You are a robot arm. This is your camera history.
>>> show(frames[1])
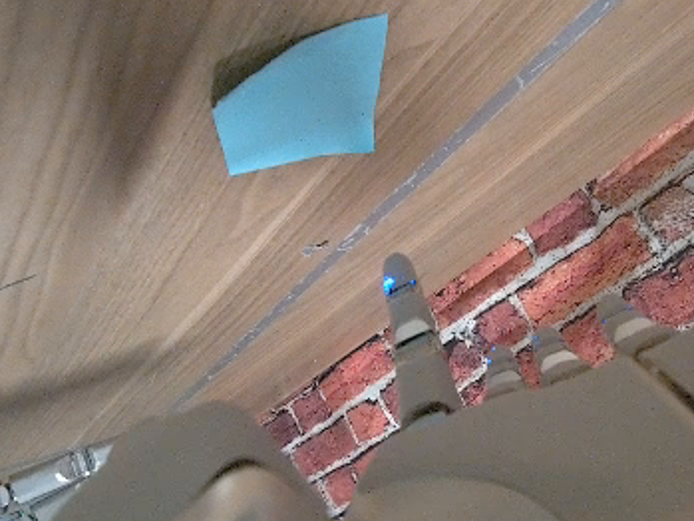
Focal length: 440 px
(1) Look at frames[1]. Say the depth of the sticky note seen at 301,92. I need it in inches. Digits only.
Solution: 8.0
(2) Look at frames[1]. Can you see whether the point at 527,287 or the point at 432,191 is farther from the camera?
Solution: point at 527,287
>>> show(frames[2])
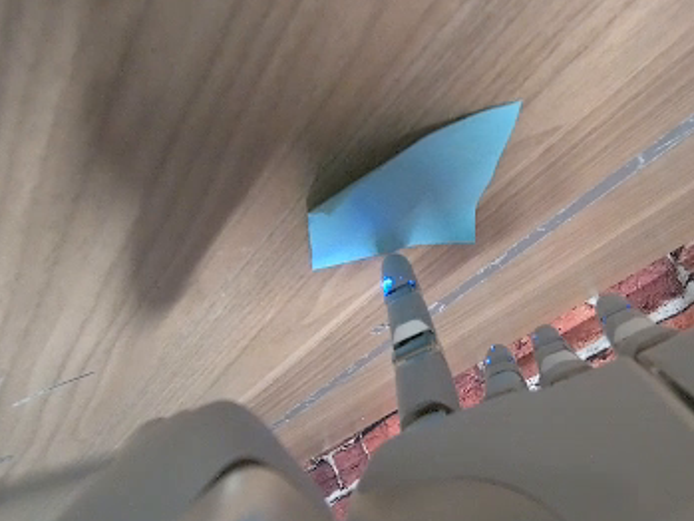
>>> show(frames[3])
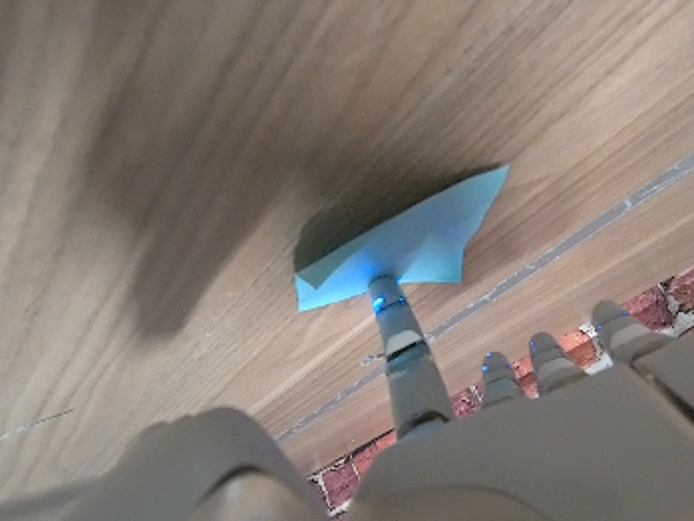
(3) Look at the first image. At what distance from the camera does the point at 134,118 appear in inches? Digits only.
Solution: 7.8
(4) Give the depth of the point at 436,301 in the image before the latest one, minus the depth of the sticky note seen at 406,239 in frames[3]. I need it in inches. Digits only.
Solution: 5.3
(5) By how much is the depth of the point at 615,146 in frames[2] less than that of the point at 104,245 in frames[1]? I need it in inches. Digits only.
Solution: 2.9
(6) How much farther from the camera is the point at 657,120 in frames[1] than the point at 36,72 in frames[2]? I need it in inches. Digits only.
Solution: 11.3
